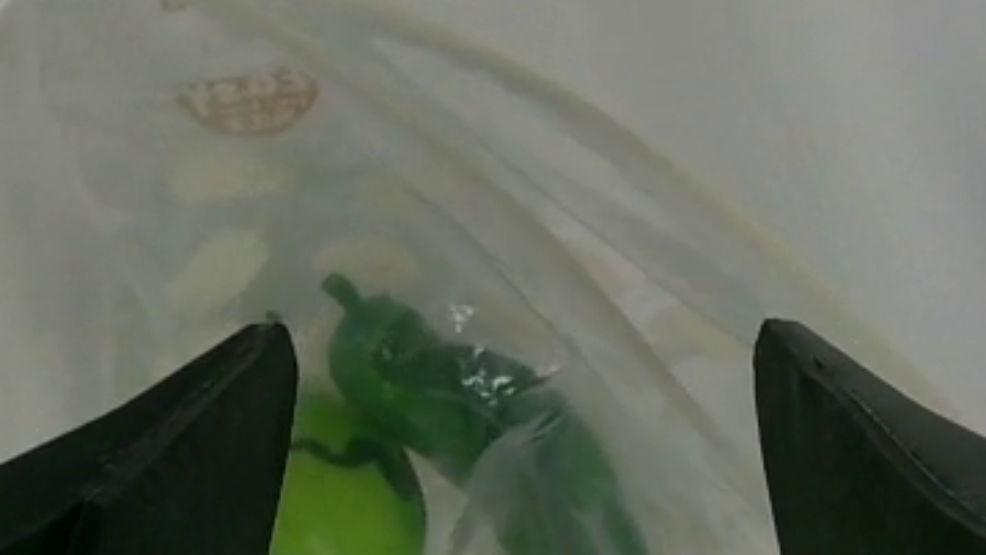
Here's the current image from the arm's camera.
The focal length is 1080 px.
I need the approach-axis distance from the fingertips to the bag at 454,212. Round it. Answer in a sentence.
To be level with the bag at 454,212, the gripper must still advance 16 centimetres.
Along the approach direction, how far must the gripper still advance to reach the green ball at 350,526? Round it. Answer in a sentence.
Looking down the gripper's axis, the fingertips are behind the green ball at 350,526 by 4 centimetres.
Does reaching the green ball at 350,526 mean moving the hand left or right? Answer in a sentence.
With the gripper as reference, the green ball at 350,526 sits to the left.
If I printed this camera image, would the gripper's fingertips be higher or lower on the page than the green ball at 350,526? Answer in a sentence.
The gripper's fingertips are higher in the camera image.
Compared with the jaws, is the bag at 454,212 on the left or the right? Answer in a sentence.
Compared with the jaws, the bag at 454,212 is off to the left.
